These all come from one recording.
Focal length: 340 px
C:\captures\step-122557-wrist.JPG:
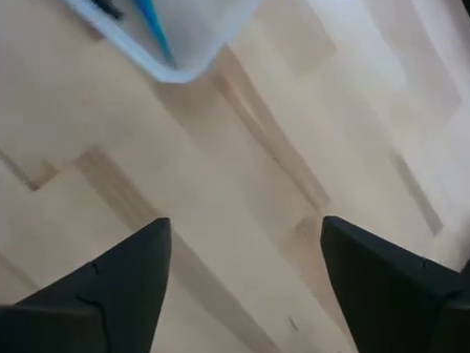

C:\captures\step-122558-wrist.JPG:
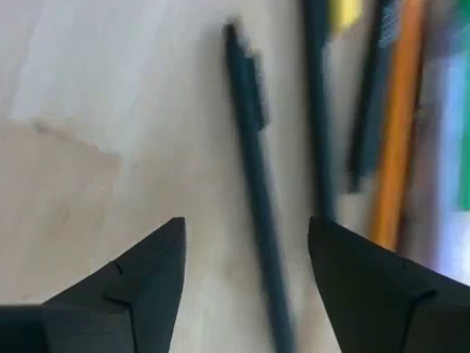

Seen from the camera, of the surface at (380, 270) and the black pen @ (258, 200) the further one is the black pen @ (258, 200).
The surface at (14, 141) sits twelve centimetres from the camera.
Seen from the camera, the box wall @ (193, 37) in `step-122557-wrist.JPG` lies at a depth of twenty-one centimetres.
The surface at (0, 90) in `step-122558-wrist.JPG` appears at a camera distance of twelve centimetres.
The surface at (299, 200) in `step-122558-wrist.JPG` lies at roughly fourteen centimetres from the camera.
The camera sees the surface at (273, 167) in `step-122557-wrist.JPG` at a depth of twenty-four centimetres.
